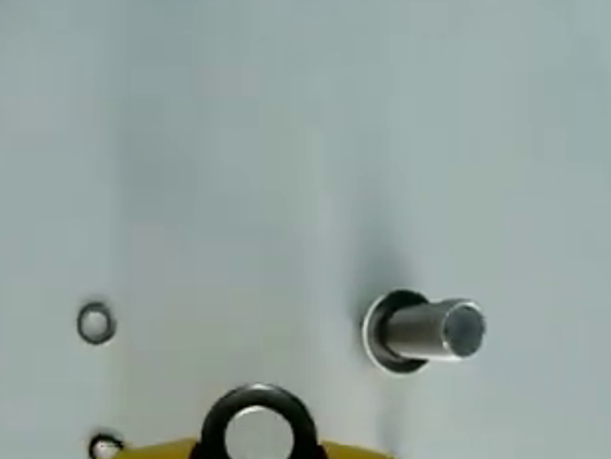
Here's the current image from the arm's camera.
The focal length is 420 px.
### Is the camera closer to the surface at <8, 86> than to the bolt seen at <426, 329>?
No

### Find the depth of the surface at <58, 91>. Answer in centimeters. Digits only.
19.2

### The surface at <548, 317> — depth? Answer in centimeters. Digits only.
19.7

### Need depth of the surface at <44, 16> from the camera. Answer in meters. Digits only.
0.205

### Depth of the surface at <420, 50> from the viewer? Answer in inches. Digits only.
8.9

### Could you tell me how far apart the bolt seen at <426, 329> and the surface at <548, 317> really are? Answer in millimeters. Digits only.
114

